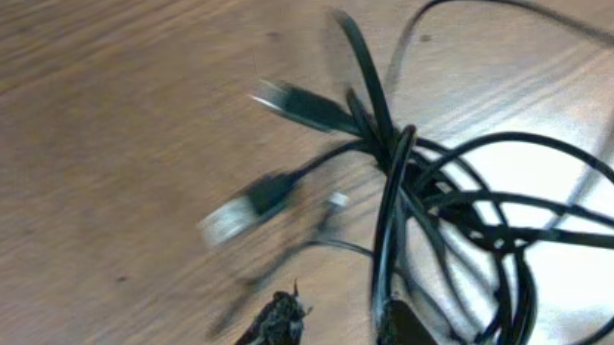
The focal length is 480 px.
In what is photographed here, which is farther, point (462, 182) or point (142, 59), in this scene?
point (462, 182)

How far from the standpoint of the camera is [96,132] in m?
0.287

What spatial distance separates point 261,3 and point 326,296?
20.0 cm

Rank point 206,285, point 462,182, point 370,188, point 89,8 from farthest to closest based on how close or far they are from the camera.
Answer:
point 462,182 > point 370,188 > point 206,285 > point 89,8

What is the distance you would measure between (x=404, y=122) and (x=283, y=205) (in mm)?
106

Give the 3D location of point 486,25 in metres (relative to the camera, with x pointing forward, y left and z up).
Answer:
(0.356, -0.139, 0.113)

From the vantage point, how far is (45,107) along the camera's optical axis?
0.279 meters

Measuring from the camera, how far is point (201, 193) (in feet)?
1.006

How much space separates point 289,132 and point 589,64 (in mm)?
271

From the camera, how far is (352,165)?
0.334 metres

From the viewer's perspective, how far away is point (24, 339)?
0.286m

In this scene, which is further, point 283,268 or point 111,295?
point 283,268

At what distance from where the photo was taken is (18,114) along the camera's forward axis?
0.276 meters

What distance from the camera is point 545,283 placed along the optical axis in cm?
39.2

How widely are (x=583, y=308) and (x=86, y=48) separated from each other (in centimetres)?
43.5

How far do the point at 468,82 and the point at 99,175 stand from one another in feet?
0.855

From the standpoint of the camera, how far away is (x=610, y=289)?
415 millimetres

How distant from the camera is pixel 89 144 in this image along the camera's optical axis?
0.286 meters

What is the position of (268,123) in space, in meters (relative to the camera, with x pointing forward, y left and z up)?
(0.315, 0.024, 0.032)

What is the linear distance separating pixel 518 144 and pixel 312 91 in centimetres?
17.7

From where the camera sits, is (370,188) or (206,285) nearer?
(206,285)

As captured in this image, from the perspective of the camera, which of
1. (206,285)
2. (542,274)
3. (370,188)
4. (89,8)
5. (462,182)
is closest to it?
(89,8)

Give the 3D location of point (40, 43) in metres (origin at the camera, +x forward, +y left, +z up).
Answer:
(0.275, 0.147, 0.072)
